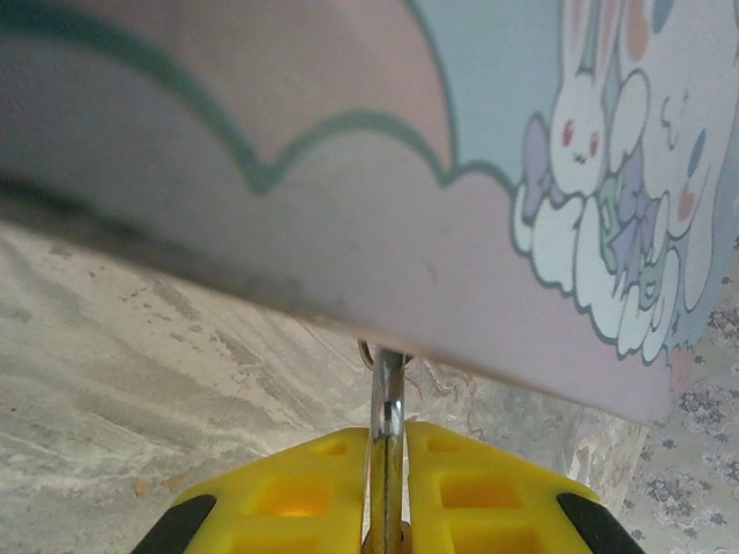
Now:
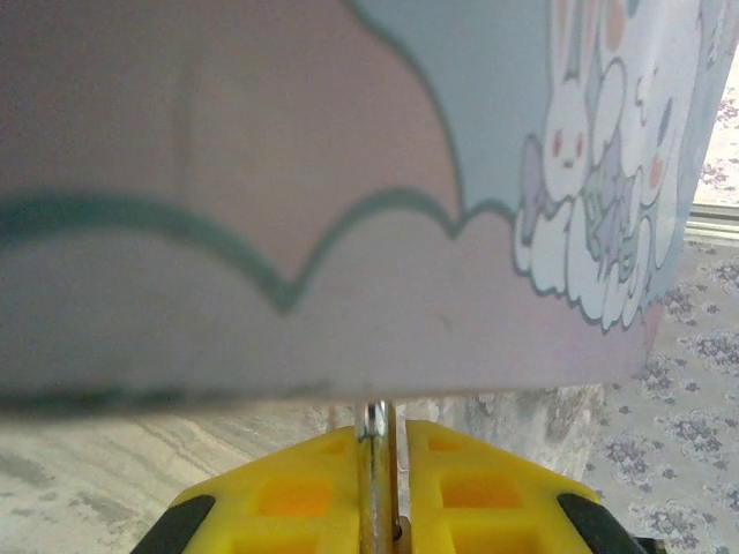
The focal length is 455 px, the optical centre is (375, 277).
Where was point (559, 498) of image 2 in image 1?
on the gripper
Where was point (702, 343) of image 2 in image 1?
out of view
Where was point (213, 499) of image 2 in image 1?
on the gripper
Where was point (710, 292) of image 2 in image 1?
out of view
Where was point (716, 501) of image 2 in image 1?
out of view
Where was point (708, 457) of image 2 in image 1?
out of view
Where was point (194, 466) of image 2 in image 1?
[302, 328]
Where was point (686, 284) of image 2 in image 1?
out of view
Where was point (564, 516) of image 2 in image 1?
on the gripper
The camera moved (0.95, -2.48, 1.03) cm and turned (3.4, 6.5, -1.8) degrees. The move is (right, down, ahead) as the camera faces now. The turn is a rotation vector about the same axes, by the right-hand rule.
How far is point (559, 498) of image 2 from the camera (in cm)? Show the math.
Same point in image 1: it moves with the camera, so can't triangulate
Depth ≈ 6.0 cm
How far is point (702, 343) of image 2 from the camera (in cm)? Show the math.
Same point in image 1: out of view, so can't triangulate
Depth ≈ 60.2 cm
